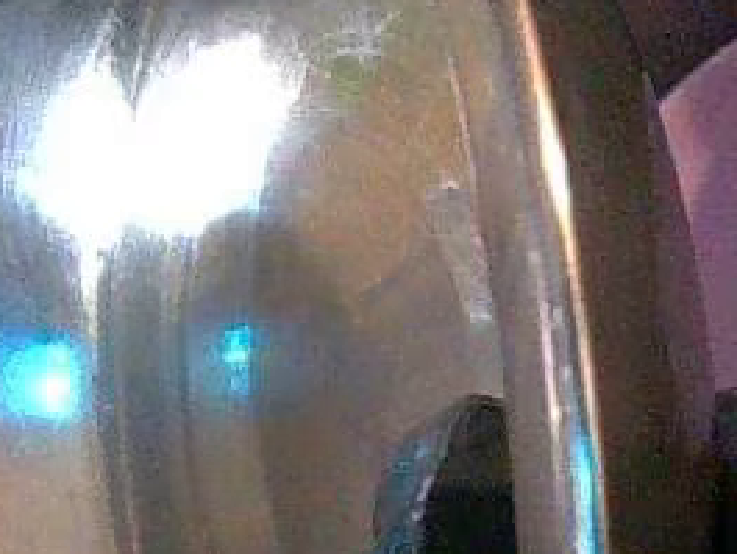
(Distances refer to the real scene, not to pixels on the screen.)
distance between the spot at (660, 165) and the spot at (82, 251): 14.9 centimeters
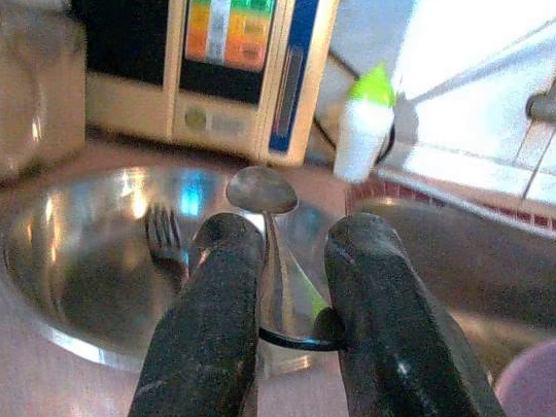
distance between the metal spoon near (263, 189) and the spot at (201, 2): 23.4 centimeters
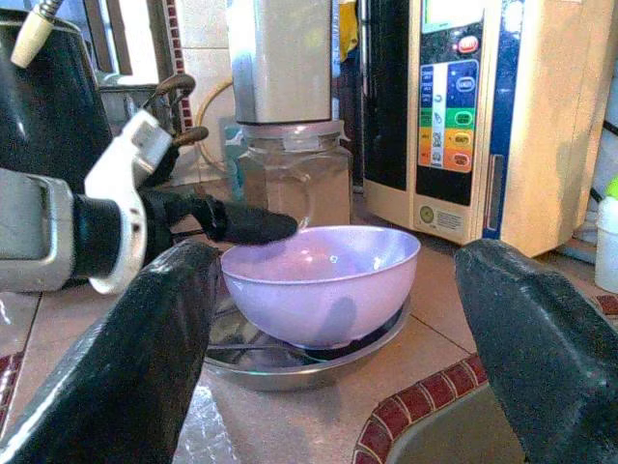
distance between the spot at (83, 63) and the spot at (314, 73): 24.0 centimeters
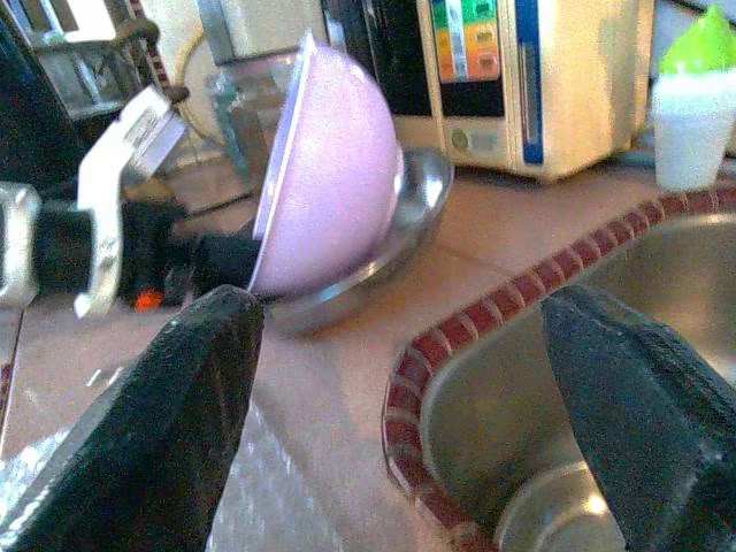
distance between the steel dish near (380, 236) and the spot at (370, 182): 3.3 centimeters
